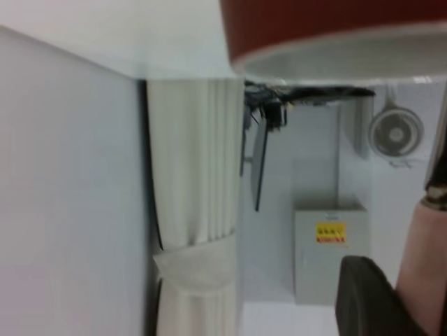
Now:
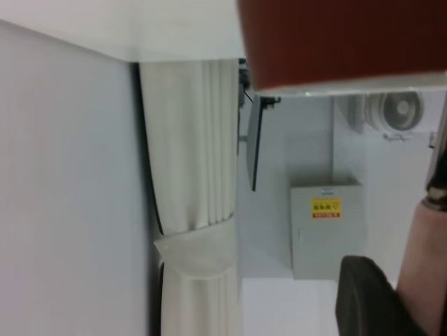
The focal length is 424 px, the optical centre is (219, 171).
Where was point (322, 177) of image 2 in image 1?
[327, 201]
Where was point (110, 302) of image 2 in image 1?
[106, 313]
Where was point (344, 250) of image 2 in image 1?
hidden
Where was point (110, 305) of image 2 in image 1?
[105, 316]
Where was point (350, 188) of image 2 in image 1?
[355, 213]
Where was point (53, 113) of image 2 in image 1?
[59, 122]
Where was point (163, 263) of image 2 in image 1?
[161, 279]
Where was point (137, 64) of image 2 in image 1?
[145, 81]
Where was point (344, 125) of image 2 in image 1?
[350, 150]
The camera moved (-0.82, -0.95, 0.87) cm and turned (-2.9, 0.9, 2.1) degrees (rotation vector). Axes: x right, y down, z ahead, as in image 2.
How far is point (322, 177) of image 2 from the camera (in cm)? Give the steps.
Match in image 1: (327, 201)
Lens distortion: small
With the camera's turn undone = (327, 201) rotated by (2.9, -0.9, -2.1) degrees = (320, 176)
Shift in x = 320 - 322 = -2 px, too small to triangulate
Depth ≈ 275.1 cm
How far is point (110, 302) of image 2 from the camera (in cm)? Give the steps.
Match in image 1: (106, 313)
Lens distortion: small
With the camera's turn undone = (106, 313) rotated by (2.9, -0.9, -2.1) degrees = (106, 294)
Shift in y = 294 - 302 = -8 px, too small to triangulate
Depth ≈ 62.2 cm
